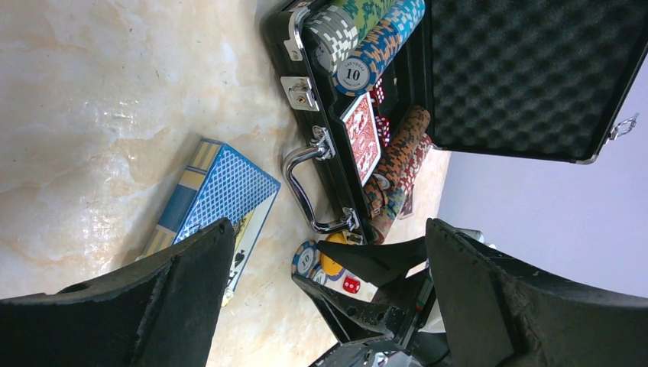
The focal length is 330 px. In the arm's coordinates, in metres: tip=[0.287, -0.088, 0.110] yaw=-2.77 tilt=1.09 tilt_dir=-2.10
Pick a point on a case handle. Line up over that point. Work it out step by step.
Case handle: at (320, 151)
Going straight down, the gripper lands at: (214, 194)
Offset right in the picture: about 0.097 m
Offset up in the picture: about 0.012 m
Picture right, in the arm's axes = (cos(yaw), sin(yaw)) = (cos(-2.77), sin(-2.77)) = (-0.932, -0.363)
Picture up, in the arm's axes = (-sin(yaw), cos(yaw)) = (0.363, -0.932)
Move = offset right * picture right + offset up * picture up = 0.097 * (-0.932, -0.363) + 0.012 * (0.363, -0.932) = (-0.086, -0.046) m
Target = tip + move = (0.287, -0.088) + (-0.086, -0.046) = (0.201, -0.134) m
Length of the move = sqrt((-0.086)^2 + (-0.046)^2) = 0.098 m
Lined up before the move (within 0.02 m)? 0.098 >= 0.02, so no
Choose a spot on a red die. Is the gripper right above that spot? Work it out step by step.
Red die: at (349, 284)
Going straight down, the gripper lands at: (214, 194)
Offset right in the picture: about 0.214 m
Offset up in the picture: about -0.189 m
Picture right, in the arm's axes = (cos(yaw), sin(yaw)) = (cos(-2.77), sin(-2.77)) = (-0.932, -0.363)
Picture up, in the arm's axes = (-sin(yaw), cos(yaw)) = (0.363, -0.932)
Move = offset right * picture right + offset up * picture up = 0.214 * (-0.932, -0.363) + (-0.189) * (0.363, -0.932) = (-0.268, 0.098) m
Target = tip + move = (0.287, -0.088) + (-0.268, 0.098) = (0.019, 0.010) m
Length of the move = sqrt((-0.268)^2 + 0.098^2) = 0.285 m
Lined up (within 0.02 m)? 0.285 >= 0.02, so no
